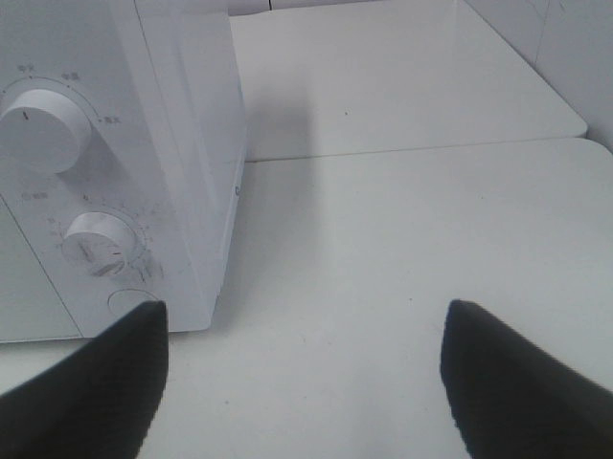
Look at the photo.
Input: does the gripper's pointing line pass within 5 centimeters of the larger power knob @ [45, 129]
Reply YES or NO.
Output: NO.
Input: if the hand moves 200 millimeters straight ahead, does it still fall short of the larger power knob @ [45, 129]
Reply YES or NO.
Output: NO.
